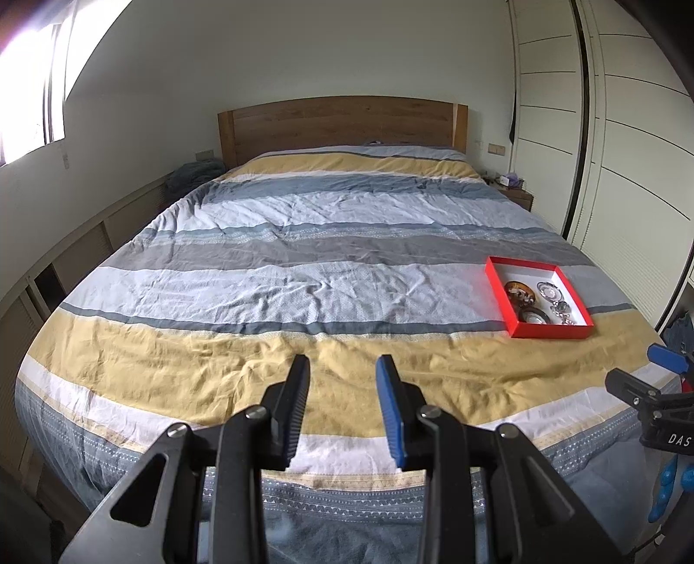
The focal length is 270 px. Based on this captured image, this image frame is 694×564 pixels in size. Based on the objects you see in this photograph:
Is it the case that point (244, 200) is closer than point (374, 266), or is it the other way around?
point (374, 266)

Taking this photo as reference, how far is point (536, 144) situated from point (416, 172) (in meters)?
1.104

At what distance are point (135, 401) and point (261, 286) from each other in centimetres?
32.9

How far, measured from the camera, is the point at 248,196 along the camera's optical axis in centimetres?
109.3

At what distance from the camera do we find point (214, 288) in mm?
516

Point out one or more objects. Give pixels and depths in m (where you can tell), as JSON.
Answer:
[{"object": "low cabinet", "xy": [87, 242]}, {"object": "wooden headboard", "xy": [342, 123], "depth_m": 1.616}]

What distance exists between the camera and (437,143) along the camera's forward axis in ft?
5.484

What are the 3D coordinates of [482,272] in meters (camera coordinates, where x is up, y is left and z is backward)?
(0.044, -0.312, -0.539)

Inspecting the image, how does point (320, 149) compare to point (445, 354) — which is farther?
point (320, 149)

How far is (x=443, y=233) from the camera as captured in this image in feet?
2.341

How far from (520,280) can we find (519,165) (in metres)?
1.859

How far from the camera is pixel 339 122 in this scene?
161.0 cm

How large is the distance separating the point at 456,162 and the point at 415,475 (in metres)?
1.702

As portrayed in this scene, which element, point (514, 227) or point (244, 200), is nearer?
point (514, 227)

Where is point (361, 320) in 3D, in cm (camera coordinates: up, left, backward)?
(-4.6, -2.9, -43.2)

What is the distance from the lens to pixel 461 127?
157.9 cm

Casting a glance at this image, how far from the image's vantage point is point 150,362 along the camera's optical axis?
349 mm

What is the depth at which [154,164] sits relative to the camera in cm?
140.6
